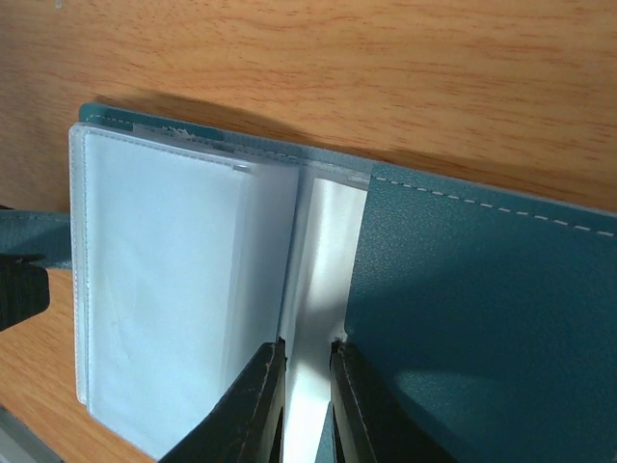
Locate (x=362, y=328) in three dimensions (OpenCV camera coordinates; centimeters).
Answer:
(1.3, 2.4, 9.0)

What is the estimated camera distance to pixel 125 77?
11.5cm

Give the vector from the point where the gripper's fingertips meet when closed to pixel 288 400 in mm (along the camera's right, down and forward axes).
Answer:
(-5, 15, 11)

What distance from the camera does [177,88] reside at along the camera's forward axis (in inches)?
4.21

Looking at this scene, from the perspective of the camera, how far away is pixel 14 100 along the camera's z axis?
145 mm

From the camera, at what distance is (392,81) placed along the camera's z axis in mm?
80

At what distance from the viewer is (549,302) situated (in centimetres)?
7.1

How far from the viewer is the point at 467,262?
76mm

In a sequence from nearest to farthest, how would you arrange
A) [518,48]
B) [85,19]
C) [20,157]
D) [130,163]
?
[518,48], [130,163], [85,19], [20,157]

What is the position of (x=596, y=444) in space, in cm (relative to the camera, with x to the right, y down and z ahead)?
(5.6, 4.1, 7.2)

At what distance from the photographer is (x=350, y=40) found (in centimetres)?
8.2

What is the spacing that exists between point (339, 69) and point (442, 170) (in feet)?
0.105

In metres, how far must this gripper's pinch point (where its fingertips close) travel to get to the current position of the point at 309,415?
0.020

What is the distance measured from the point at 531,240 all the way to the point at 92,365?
13.2 cm

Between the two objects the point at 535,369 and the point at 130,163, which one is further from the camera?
the point at 130,163

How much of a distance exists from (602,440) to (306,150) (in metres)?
0.084

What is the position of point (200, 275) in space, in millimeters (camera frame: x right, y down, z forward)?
(-26, 11, 93)

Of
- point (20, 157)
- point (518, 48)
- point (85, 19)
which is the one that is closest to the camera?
point (518, 48)

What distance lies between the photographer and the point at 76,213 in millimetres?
111

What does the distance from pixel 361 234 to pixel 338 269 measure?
1.1cm

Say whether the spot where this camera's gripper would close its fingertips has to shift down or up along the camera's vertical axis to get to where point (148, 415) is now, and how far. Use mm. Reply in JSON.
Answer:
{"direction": "down", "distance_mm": 23}

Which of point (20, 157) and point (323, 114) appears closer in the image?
point (323, 114)

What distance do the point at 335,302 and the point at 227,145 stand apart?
4.9cm

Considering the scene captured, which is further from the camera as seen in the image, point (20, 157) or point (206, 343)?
point (20, 157)

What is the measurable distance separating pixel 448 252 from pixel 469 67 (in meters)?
0.036

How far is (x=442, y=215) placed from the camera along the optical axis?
0.077 m

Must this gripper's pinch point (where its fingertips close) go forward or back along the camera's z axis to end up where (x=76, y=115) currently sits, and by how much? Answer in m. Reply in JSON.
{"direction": "forward", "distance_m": 0.035}
